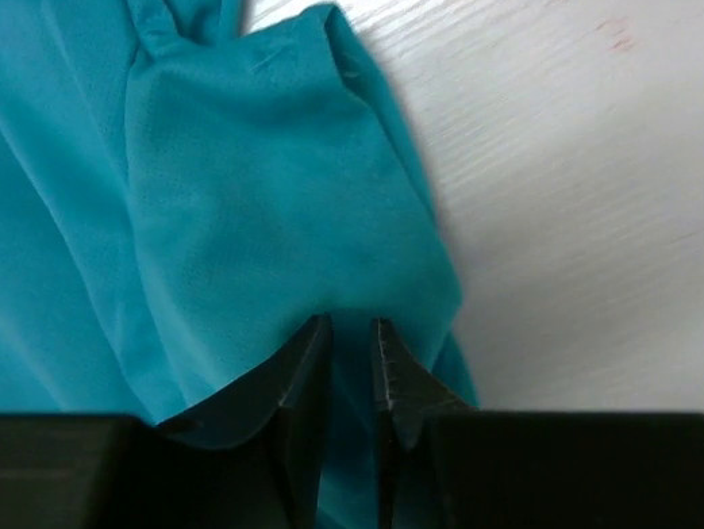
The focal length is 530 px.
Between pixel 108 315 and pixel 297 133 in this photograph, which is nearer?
pixel 297 133

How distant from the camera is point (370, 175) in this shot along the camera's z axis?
14.5 centimetres

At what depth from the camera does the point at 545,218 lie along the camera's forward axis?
15.5 cm

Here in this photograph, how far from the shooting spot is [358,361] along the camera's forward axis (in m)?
0.151

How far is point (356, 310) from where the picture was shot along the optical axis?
150 mm

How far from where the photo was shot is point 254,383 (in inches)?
3.76

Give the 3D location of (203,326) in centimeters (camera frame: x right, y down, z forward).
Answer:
(-4.1, 1.7, 14.8)

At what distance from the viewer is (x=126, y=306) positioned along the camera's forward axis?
0.573 feet

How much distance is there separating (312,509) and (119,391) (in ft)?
0.367

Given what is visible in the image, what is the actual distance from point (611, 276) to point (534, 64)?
6.6 cm

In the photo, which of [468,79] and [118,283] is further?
[118,283]

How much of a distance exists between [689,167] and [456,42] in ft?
0.242

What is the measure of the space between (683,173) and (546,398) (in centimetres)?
8.0

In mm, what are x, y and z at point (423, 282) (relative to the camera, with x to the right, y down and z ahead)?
(20, 5, 148)

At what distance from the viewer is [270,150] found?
0.147 m

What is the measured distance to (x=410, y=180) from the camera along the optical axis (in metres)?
0.149

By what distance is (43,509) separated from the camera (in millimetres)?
31

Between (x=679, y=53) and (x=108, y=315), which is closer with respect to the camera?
(x=679, y=53)

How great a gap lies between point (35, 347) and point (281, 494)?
15.2 centimetres

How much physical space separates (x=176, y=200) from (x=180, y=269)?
0.019 metres

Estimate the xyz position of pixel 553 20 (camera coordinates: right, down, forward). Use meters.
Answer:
(0.054, -0.065, 0.140)
